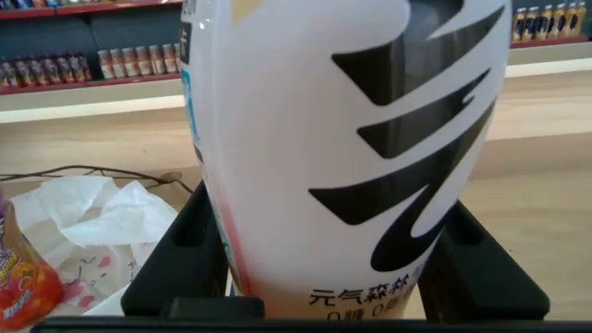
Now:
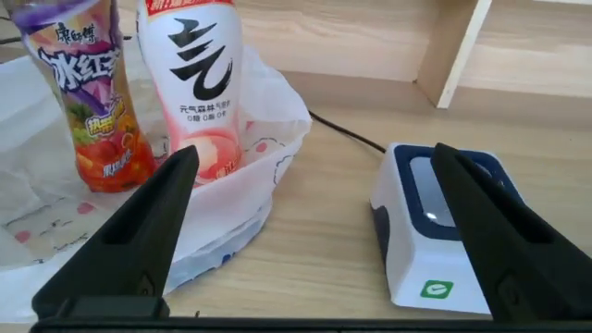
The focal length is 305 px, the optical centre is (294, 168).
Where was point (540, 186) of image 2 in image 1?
hidden
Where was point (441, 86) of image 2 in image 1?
hidden
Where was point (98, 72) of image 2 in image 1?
out of view
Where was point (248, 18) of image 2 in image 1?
[174, 129]
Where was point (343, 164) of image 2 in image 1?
hidden
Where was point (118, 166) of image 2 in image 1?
[17, 307]
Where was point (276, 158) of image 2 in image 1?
hidden
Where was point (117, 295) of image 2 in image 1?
on the gripper
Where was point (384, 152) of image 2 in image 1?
hidden
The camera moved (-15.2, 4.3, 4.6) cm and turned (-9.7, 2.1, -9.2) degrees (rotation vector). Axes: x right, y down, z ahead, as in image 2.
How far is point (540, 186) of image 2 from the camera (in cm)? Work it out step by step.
Match in image 1: hidden, so can't triangulate
Estimated depth ~ 34.4 cm
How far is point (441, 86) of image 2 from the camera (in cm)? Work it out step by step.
Match in image 1: hidden, so can't triangulate
Estimated depth ~ 46.5 cm
